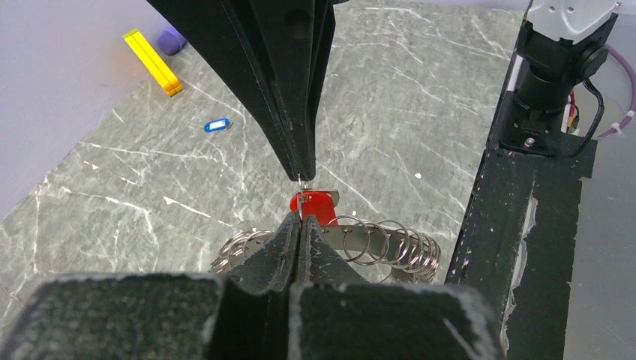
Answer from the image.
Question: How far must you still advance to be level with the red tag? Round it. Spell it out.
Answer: two centimetres

